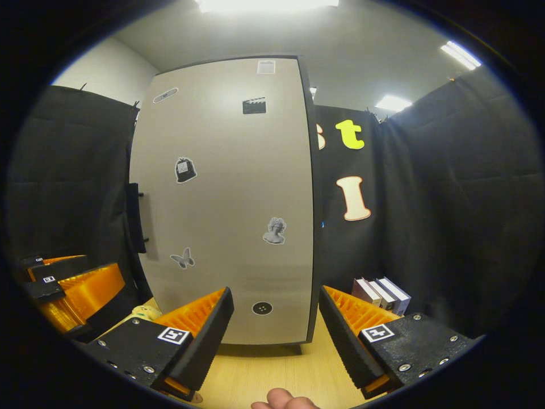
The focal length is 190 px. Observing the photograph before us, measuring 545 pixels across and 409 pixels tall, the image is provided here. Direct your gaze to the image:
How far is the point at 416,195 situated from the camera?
612 millimetres

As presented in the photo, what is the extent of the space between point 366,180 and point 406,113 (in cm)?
47.4

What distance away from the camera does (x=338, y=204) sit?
834 mm

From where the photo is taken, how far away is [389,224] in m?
0.778

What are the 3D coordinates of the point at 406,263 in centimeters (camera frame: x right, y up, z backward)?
(62.7, -30.8, -63.8)

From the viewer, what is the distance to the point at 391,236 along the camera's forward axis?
0.756 meters

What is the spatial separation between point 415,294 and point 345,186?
70.7 centimetres

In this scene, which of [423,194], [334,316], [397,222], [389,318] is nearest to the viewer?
[389,318]

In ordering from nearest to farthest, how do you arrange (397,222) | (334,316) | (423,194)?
1. (334,316)
2. (423,194)
3. (397,222)

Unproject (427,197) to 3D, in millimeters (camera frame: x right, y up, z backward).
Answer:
(642, 37, -549)

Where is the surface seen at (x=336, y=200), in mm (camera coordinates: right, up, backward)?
(307, 21, -833)

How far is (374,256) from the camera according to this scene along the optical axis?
33.52 inches

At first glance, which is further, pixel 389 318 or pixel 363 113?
pixel 363 113

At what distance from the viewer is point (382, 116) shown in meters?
0.792

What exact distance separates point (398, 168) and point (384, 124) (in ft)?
1.020

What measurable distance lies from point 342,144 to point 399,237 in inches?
23.63

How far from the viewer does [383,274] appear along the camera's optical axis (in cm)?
77.7

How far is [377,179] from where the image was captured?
2.816 ft

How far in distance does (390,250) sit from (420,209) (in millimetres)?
292

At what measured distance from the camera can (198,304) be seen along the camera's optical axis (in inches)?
4.05

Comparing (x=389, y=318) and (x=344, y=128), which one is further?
(x=344, y=128)

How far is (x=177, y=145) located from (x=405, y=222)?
0.898 meters

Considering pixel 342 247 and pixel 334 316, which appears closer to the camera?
pixel 334 316
